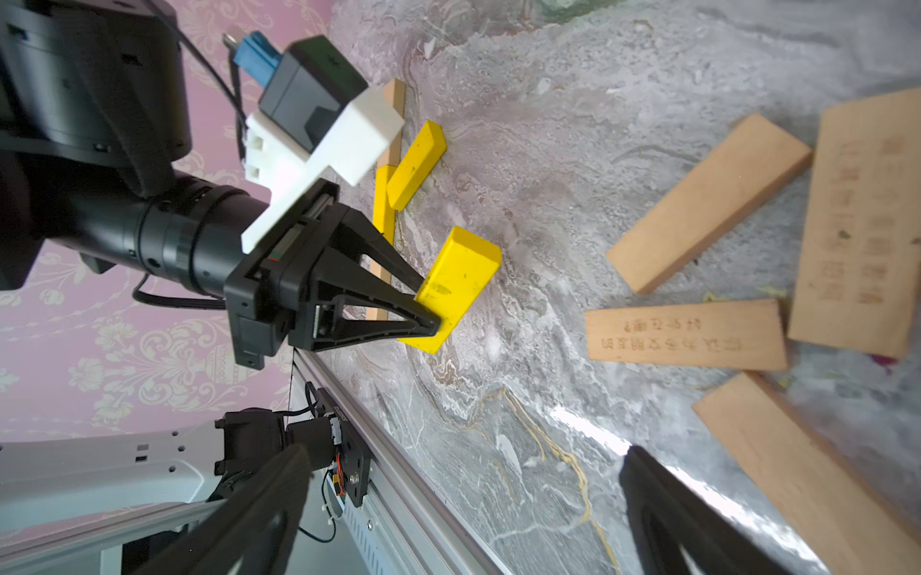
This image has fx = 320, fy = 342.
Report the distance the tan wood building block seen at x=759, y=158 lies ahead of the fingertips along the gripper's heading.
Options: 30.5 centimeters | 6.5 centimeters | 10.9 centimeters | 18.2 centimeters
6.5 centimeters
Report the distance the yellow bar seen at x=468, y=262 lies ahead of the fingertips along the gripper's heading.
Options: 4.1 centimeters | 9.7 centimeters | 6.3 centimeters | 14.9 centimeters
9.7 centimeters
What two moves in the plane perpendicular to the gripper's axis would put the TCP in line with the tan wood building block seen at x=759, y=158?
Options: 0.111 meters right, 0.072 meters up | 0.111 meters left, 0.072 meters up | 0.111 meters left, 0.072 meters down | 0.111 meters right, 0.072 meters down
0.111 meters right, 0.072 meters up
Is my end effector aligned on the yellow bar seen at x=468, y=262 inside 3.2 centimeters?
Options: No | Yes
Yes
